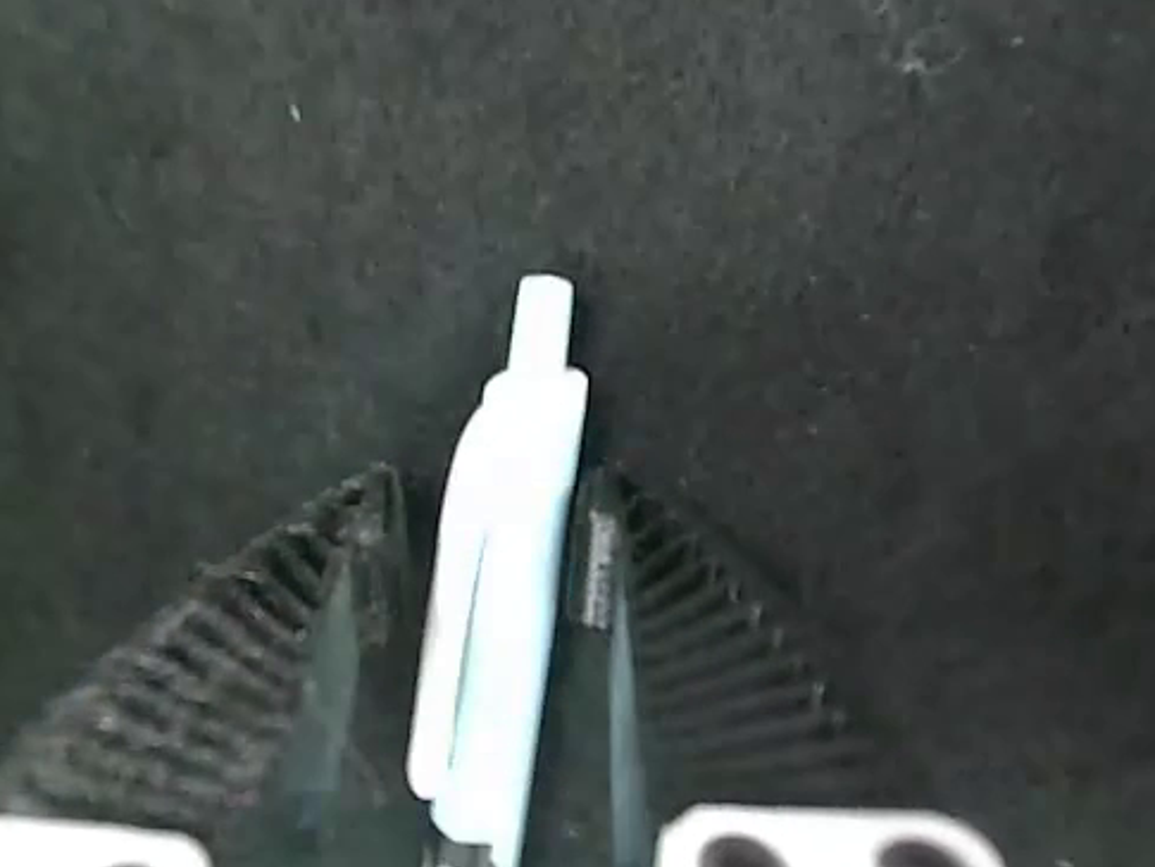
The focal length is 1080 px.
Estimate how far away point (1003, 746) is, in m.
0.135
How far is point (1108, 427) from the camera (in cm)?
12.3
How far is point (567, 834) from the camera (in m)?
0.142
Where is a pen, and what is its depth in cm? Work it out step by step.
Position in the image: (498, 563)
Endpoints: (430, 601), (553, 619)
Size in the image = √((553 - 430)² + (619 - 601)²) = 124 px
True size ≈ 1.4 cm
Depth = focal length · true size / size in the image = 1080 · 1.4 / 124 = 12.2 cm
